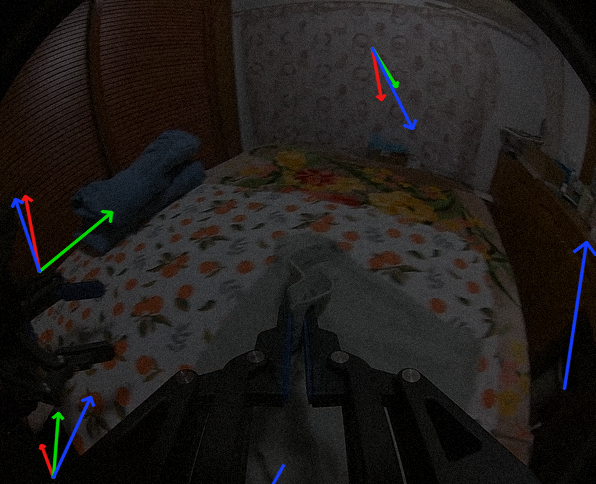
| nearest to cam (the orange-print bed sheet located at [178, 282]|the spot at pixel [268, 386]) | the spot at pixel [268, 386] |
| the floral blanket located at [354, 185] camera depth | 0.97 metres |
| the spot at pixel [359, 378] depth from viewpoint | 0.07 metres |
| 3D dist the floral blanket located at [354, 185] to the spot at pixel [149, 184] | 0.83 metres |
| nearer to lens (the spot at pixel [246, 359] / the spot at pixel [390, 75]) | the spot at pixel [246, 359] |
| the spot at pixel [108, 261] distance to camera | 0.28 metres |
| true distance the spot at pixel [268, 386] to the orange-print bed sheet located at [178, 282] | 0.22 metres |
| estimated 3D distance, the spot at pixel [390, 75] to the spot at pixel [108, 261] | 2.12 metres |
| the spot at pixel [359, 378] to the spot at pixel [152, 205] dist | 0.43 metres |
